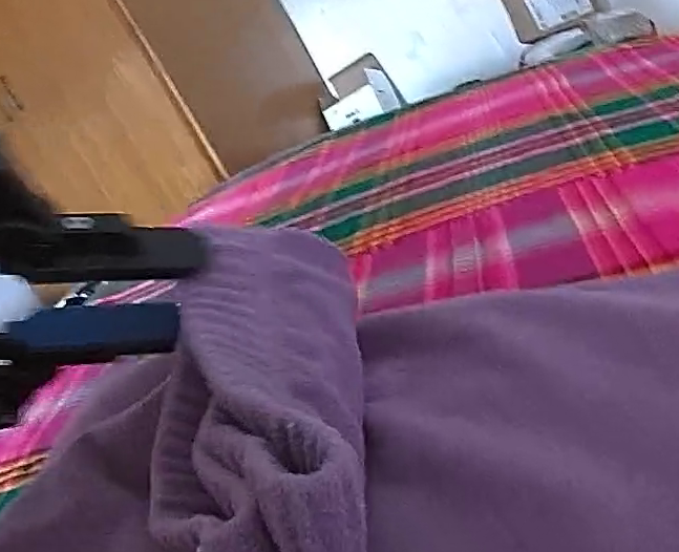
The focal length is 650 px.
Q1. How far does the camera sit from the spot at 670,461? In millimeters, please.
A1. Roughly 135 millimeters.

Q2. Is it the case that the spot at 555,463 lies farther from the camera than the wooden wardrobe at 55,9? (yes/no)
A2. no

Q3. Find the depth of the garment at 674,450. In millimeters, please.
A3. That's 137 millimeters.

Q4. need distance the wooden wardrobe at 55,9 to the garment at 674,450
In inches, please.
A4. Just about 53.0 inches.

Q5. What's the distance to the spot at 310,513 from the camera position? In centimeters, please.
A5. About 10.4 centimeters.

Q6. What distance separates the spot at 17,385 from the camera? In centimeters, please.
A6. 18.9 centimeters from the camera.

